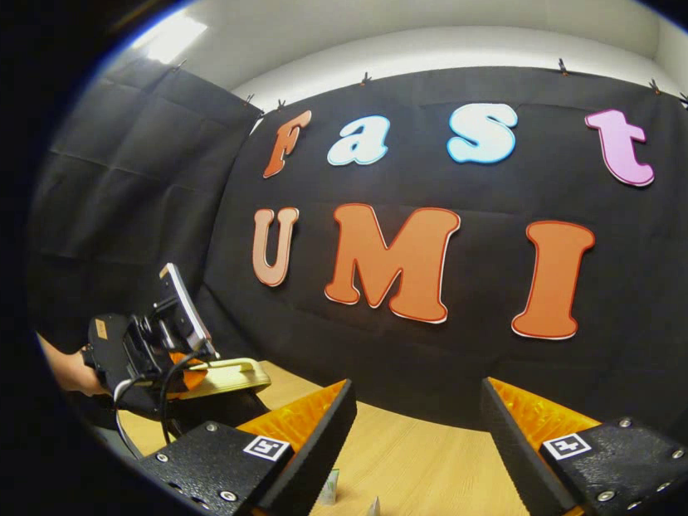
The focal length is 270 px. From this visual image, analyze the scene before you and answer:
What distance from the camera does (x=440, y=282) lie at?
576 mm

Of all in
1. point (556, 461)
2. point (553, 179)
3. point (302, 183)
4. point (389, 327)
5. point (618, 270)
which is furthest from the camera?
point (302, 183)

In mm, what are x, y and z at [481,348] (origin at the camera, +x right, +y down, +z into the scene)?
(292, 221, 507)

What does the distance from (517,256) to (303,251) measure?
61.3 cm

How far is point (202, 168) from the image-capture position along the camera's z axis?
4.025 feet

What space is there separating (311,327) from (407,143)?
2.186 feet

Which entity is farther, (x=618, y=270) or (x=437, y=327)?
(x=437, y=327)

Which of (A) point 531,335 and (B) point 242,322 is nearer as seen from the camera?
(A) point 531,335

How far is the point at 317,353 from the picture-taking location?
0.800 metres

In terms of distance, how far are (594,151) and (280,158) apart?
3.495 ft

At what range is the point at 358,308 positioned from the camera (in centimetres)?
70.9

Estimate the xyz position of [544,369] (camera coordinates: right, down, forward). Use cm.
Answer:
(41.2, 26.6, 41.4)

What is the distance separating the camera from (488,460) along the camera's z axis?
395mm

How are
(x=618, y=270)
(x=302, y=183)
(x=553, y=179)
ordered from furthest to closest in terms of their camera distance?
(x=302, y=183), (x=553, y=179), (x=618, y=270)

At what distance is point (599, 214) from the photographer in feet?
1.210

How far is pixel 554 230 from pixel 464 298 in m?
0.259

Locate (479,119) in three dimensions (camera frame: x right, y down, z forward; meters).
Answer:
(0.315, -0.421, 0.558)

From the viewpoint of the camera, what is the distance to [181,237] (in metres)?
1.187

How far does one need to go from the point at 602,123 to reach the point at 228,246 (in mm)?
1413

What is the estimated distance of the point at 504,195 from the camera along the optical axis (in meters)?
0.504

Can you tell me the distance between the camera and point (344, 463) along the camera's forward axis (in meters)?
0.439

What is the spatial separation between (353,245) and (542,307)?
1.619 ft

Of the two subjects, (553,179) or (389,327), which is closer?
(553,179)
